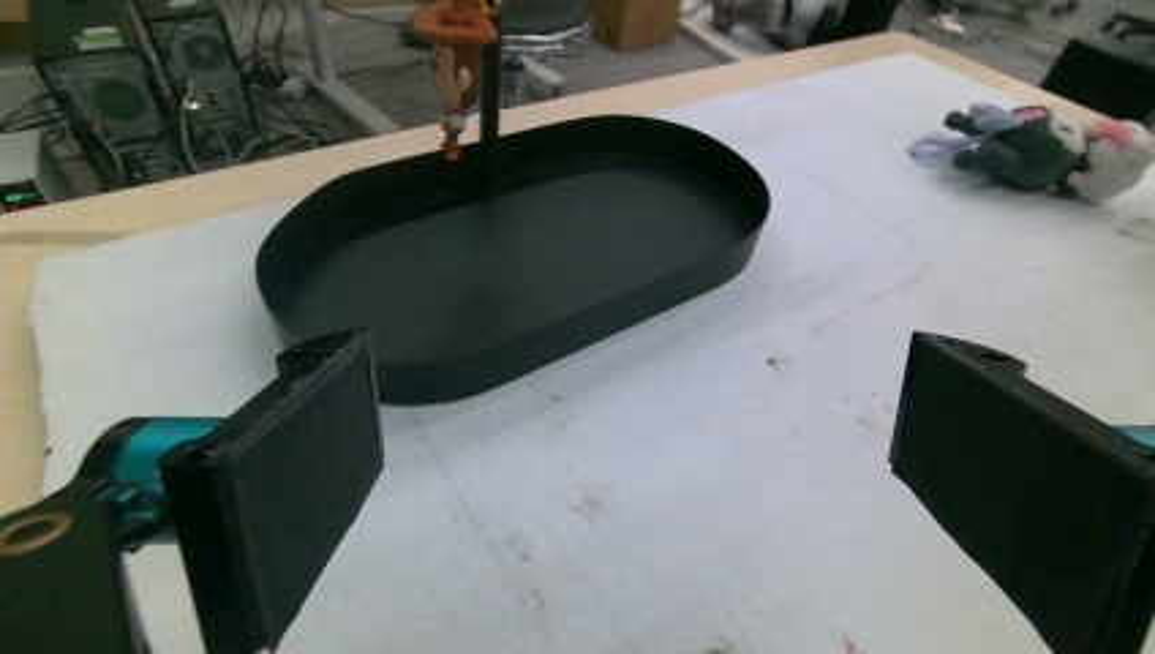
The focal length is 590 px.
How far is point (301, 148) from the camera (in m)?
1.511
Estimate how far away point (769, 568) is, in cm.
23.0
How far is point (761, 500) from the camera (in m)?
0.250
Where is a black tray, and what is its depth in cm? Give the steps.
Location: (499, 254)
Opposite edges: (277, 315), (767, 200)
Apparent size = √((767 − 277)² + (315 − 200)²) = 503 px
Actual size ≈ 28.8 cm
Depth = focal length × actual size / apparent size = 590 × 28.8 / 503 = 33.8 cm
